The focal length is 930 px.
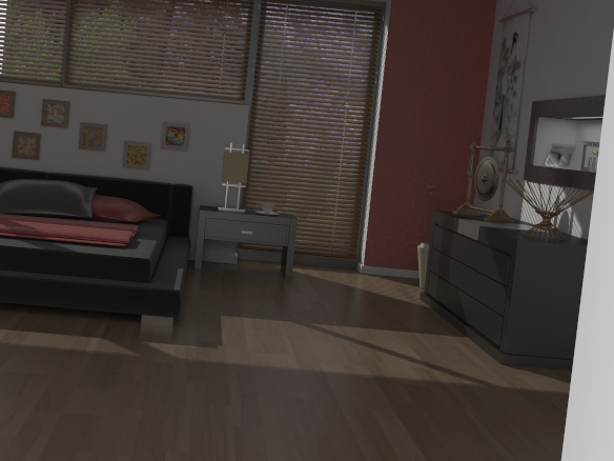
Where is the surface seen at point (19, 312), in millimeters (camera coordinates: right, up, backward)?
(-1435, -409, -4572)

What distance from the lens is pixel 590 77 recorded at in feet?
17.5

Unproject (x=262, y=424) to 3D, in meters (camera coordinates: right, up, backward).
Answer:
(-0.16, -0.67, -3.24)

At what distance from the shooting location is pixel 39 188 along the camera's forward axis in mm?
6146

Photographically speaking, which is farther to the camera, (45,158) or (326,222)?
(326,222)

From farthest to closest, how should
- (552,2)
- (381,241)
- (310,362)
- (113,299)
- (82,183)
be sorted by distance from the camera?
(381,241), (82,183), (552,2), (113,299), (310,362)

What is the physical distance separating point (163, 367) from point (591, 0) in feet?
10.8

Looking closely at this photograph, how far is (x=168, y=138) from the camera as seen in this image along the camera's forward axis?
22.7ft

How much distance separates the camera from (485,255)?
5080 millimetres

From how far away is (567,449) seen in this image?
981 mm

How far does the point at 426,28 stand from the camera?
23.4 feet

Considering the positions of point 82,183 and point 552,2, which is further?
point 82,183

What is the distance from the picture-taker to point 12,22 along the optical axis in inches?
274

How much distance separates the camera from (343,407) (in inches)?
140

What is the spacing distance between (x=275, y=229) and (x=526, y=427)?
331 cm

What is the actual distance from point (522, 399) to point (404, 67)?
146 inches

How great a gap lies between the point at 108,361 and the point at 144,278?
3.07 feet

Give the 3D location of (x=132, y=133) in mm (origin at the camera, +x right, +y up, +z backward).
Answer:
(-1304, 729, -6891)

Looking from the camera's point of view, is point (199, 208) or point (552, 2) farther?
point (199, 208)

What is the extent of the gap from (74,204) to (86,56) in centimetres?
151

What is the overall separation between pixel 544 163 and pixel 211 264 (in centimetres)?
245

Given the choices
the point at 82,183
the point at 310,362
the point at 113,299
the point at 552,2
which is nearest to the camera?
the point at 310,362

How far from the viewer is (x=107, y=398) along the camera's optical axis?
3330 mm
